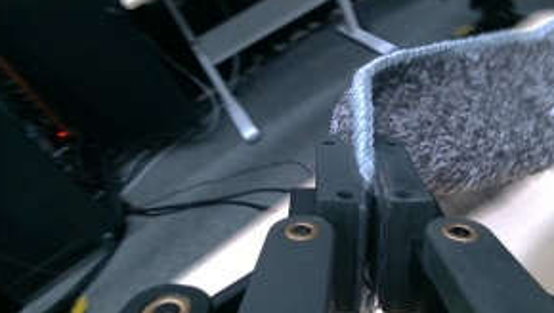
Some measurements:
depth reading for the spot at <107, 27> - 1.6 metres
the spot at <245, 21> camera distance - 2.0 metres
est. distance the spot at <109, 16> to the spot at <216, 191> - 0.8 metres
